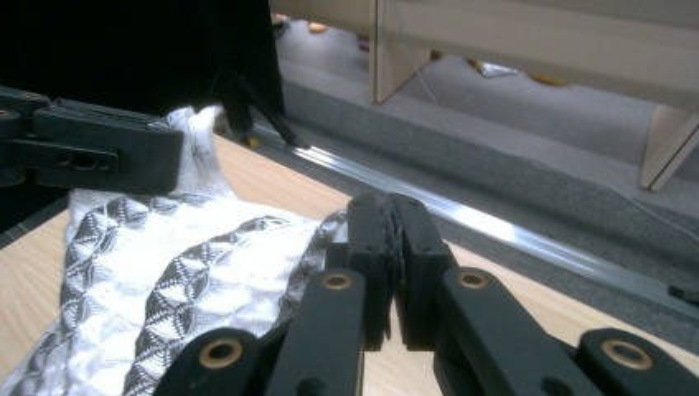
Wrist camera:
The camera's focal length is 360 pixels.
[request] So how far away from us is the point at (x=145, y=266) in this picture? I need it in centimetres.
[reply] 10.5
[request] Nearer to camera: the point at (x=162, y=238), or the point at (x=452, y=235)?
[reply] point at (x=162, y=238)
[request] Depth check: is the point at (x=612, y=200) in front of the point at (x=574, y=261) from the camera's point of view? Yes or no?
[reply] no
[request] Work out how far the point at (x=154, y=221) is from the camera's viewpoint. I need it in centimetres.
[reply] 13.2
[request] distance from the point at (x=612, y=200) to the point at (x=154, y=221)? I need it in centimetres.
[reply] 158.0
